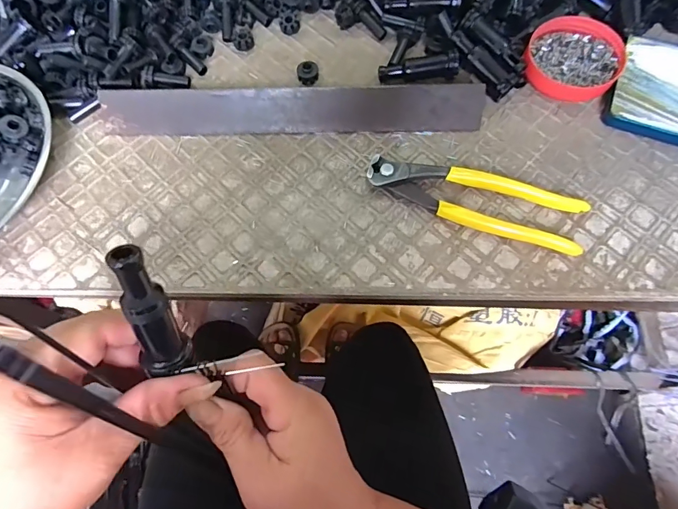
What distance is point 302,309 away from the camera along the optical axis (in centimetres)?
103.9

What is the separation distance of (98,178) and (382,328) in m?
0.363

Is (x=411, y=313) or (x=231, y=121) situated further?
(x=411, y=313)

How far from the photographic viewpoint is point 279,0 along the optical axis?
0.424 m

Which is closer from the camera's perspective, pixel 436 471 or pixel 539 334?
pixel 436 471

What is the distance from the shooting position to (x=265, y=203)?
0.349 meters

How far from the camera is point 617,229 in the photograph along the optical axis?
1.127 ft

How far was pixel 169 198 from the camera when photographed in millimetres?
351

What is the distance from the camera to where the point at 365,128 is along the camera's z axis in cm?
37.5

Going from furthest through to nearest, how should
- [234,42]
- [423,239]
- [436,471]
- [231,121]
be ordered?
[436,471] → [234,42] → [231,121] → [423,239]

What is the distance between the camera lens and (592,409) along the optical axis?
3.199 ft

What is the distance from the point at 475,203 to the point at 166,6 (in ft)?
1.077

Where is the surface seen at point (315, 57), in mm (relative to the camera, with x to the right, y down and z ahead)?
(-23, -182, 414)

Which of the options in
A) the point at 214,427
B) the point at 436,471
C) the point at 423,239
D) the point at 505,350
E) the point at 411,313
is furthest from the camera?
the point at 411,313

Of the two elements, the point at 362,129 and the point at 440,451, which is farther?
the point at 440,451

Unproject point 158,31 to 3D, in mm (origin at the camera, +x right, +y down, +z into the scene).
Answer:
(-163, -200, 396)

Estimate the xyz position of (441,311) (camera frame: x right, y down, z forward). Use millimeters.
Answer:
(238, 135, 1014)

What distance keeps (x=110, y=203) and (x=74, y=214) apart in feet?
0.098

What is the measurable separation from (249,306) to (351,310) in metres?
0.309

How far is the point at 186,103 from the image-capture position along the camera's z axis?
1.205 ft

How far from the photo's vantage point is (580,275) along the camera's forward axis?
1.074 feet

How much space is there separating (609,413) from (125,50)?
3.825ft

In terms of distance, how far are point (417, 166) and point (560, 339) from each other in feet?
2.997
